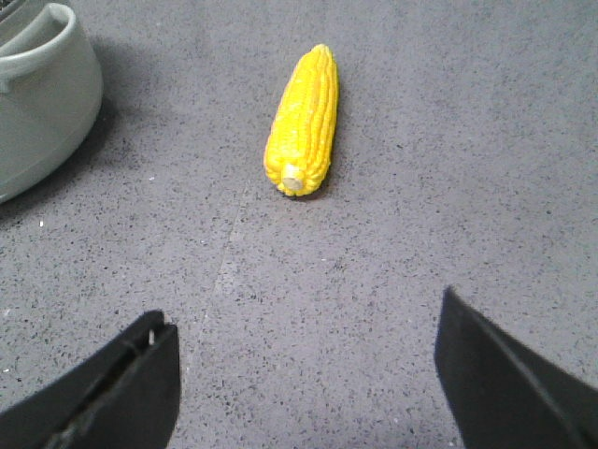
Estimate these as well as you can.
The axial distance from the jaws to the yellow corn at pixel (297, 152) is 9 inches.
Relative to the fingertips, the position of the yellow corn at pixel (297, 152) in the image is higher.
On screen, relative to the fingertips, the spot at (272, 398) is lower.
